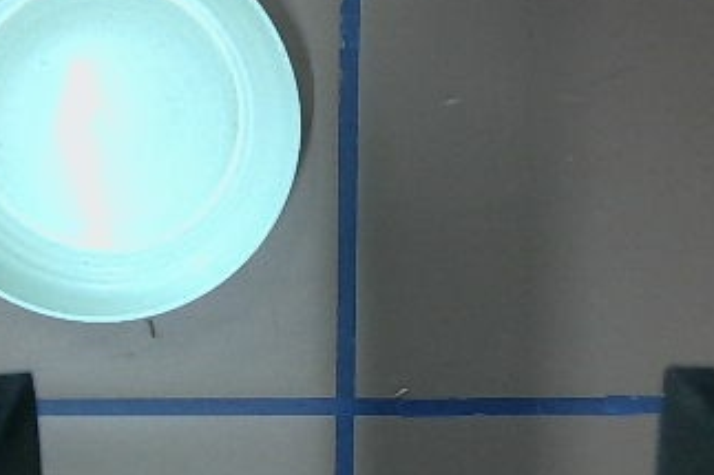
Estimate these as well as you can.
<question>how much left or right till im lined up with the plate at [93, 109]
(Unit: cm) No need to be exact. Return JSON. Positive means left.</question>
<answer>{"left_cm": 11}</answer>
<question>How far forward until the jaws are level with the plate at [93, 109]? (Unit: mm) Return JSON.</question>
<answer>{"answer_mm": 354}</answer>
